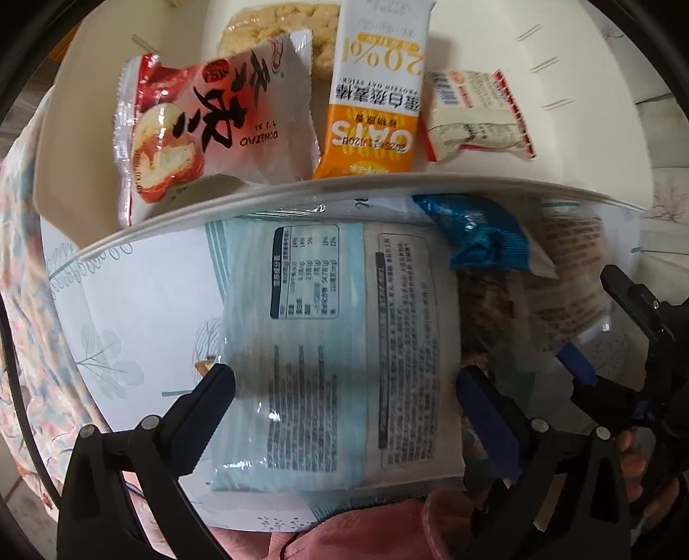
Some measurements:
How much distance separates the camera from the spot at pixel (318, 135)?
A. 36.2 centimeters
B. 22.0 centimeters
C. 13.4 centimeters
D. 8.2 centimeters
C. 13.4 centimeters
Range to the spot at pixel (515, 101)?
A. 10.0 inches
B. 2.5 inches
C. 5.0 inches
C. 5.0 inches
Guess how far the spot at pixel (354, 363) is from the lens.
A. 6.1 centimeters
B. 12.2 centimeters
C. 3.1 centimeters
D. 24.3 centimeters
B. 12.2 centimeters
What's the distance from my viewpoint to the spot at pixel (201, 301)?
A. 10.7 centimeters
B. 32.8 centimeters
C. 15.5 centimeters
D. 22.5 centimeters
C. 15.5 centimeters
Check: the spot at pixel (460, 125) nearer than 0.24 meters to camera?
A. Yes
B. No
A. Yes
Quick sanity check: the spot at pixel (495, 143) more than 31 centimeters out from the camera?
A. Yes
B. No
B. No
